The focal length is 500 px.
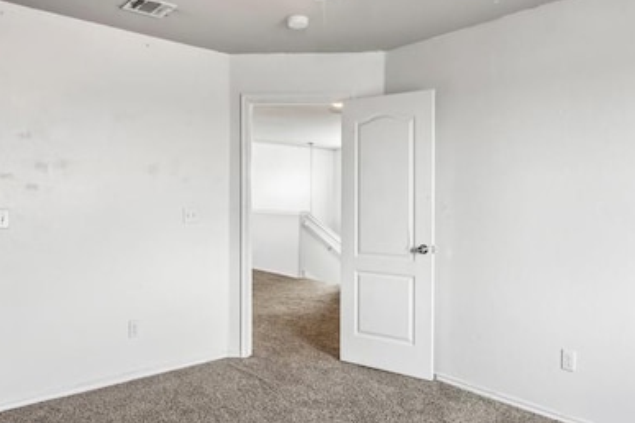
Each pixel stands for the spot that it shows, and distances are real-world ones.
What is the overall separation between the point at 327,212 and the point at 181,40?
7004mm

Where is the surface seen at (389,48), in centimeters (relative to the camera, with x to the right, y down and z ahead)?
(53, -119, 363)

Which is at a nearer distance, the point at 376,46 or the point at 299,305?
the point at 376,46

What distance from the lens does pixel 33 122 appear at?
2965mm

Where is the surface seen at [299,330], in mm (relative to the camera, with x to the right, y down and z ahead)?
(-161, 1070, 4589)

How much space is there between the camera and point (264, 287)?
6.65 meters

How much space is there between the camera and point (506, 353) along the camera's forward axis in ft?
10.0

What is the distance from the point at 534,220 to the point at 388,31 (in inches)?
59.4

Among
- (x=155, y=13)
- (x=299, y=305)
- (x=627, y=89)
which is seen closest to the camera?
(x=627, y=89)

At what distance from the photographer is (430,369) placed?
11.1 ft

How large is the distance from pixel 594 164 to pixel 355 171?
1.58 meters

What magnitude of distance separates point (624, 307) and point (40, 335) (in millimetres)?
3242

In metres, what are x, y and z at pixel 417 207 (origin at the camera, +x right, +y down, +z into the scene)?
(0.68, -0.03, 3.41)

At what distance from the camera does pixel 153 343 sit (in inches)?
138

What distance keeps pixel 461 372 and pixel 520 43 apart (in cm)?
209

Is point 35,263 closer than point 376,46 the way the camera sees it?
Yes

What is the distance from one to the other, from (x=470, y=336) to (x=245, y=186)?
6.25 feet

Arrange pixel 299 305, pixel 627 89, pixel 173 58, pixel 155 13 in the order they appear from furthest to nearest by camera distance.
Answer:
pixel 299 305 > pixel 173 58 > pixel 155 13 > pixel 627 89

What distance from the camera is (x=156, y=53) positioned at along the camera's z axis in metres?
3.44

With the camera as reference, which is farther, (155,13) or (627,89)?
(155,13)

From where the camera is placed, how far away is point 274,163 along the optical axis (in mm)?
9316

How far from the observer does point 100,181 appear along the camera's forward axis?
3.24 metres

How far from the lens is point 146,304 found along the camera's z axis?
3467 millimetres
